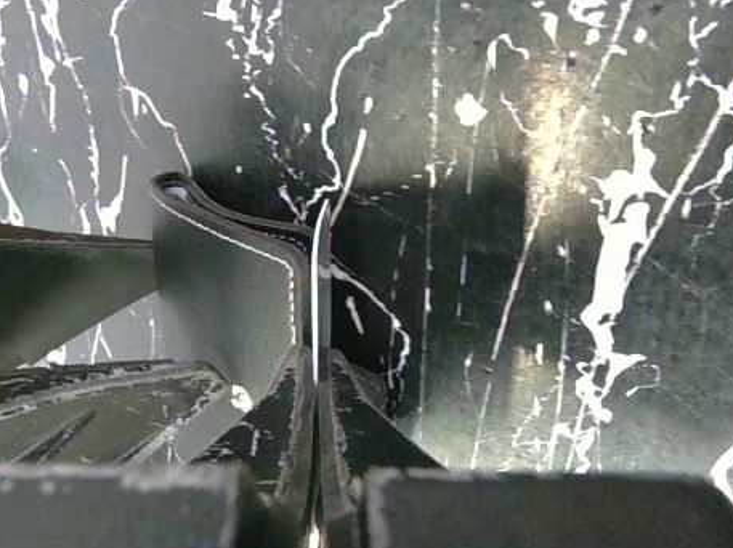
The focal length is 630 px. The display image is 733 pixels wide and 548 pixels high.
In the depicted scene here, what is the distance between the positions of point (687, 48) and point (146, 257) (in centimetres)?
16.0

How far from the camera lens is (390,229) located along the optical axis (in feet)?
0.522

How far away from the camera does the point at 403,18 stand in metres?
0.139

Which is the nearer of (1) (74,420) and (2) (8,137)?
(1) (74,420)

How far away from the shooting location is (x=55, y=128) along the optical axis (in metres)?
0.232

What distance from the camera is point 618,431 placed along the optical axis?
0.141 metres

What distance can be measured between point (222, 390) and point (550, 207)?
0.097 meters

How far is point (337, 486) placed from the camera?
0.232 feet

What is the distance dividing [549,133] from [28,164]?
217 mm

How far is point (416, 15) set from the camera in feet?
0.450

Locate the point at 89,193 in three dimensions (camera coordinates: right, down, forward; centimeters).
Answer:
(-10.6, -3.1, 23.3)

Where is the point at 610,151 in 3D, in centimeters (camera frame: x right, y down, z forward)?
(4.7, -2.4, 12.4)

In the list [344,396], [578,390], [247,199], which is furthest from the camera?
[247,199]

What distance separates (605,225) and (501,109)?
3.2 centimetres

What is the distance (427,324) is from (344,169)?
0.045 meters

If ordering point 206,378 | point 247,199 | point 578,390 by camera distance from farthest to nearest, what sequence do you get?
1. point 247,199
2. point 206,378
3. point 578,390

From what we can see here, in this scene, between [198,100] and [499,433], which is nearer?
[499,433]

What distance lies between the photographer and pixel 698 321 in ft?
0.408

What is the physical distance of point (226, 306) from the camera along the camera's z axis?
0.167 meters

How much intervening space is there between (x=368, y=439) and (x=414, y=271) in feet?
0.243

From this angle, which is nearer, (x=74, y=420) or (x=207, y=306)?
(x=74, y=420)

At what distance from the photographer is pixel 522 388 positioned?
5.97 inches

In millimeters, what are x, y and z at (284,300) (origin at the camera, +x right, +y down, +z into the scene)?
(-19, 6, 147)
